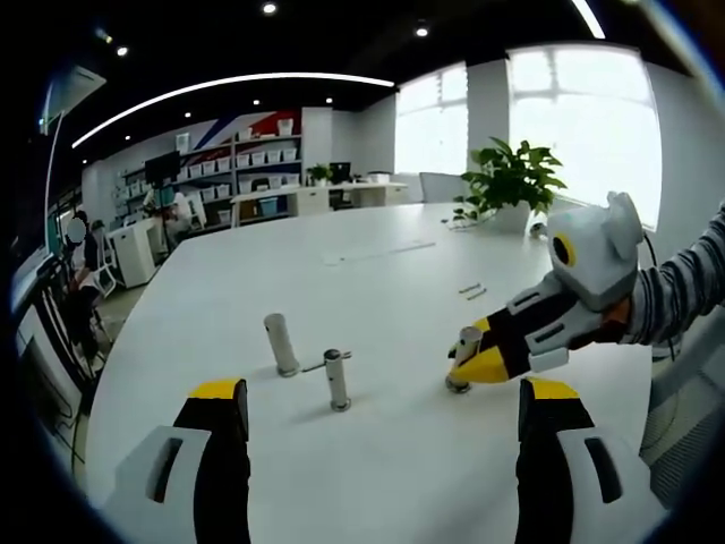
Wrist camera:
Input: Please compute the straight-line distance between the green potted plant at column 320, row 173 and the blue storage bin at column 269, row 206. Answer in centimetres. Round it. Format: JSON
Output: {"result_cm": 180}
